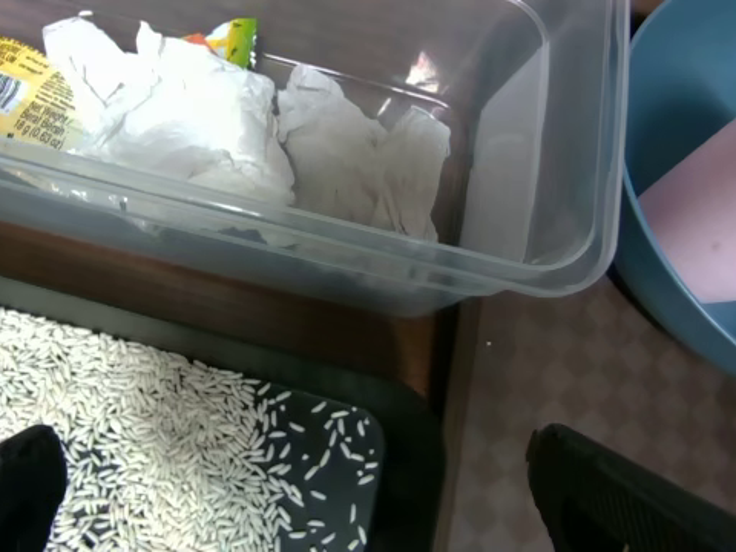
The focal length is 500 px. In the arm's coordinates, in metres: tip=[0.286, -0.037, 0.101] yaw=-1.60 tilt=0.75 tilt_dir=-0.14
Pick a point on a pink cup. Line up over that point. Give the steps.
Pink cup: at (712, 204)
Going straight down, the gripper lands at: (263, 438)
Gap right in the picture ≈ 0.155 m
Gap up in the picture ≈ 0.083 m
Picture right, in the arm's axes = (cos(yaw), sin(yaw)) = (cos(-1.60), sin(-1.60)) = (-0.029, -1.000)
Picture up, in the arm's axes = (-sin(yaw), cos(yaw)) = (1.000, -0.029)
Move = gap right * picture right + gap up * picture up = 0.155 * (-0.029, -1.000) + 0.083 * (1.000, -0.029) = (0.079, -0.157) m
Goal = tip + move = (0.286, -0.037) + (0.079, -0.157) = (0.365, -0.194) m
Distance to move = sqrt(0.079^2 + (-0.157)^2) = 0.176 m
Lined up to begin with (within 0.02 m)? 0.176 >= 0.02, so no
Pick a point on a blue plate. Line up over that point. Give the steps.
Blue plate: at (706, 66)
Going straight down, the gripper lands at: (263, 438)
Gap right in the picture ≈ 0.223 m
Gap up in the picture ≈ 0.185 m
Picture right, in the arm's axes = (cos(yaw), sin(yaw)) = (cos(-1.60), sin(-1.60)) = (-0.029, -1.000)
Picture up, in the arm's axes = (-sin(yaw), cos(yaw)) = (1.000, -0.029)
Move = gap right * picture right + gap up * picture up = 0.223 * (-0.029, -1.000) + 0.185 * (1.000, -0.029) = (0.179, -0.228) m
Goal = tip + move = (0.286, -0.037) + (0.179, -0.228) = (0.465, -0.265) m
Distance to move = sqrt(0.179^2 + (-0.228)^2) = 0.290 m
Lined up to begin with (within 0.02 m)? 0.290 >= 0.02, so no
